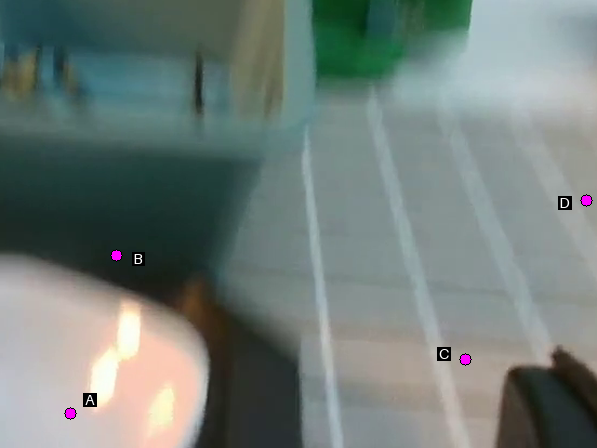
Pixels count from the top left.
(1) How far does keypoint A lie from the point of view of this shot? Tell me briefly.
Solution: 38.4 centimetres from the camera.
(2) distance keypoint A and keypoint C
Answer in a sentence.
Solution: My estimate is 20.5 centimetres.
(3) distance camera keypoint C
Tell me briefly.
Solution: Looks like 49.6 centimetres.
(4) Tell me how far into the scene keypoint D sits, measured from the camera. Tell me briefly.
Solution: Close to 69.0 centimetres.
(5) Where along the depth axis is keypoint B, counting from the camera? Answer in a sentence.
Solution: The camera is 43.5 centimetres from keypoint B.
